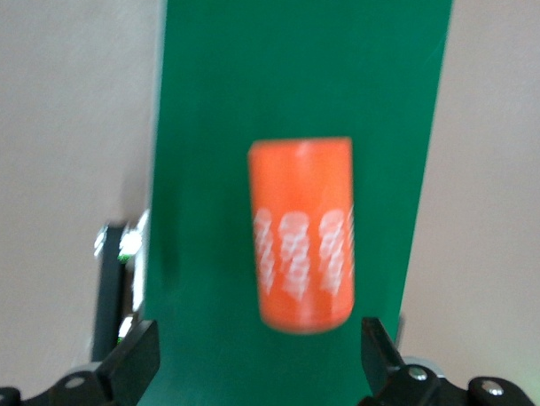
Looking at this frame, should the TCP go left to align with the orange cylinder located at (300, 177)? (Y/N)

N

vertical gripper-frame offset to the orange cylinder located at (300, 177)?

Up 0.071m

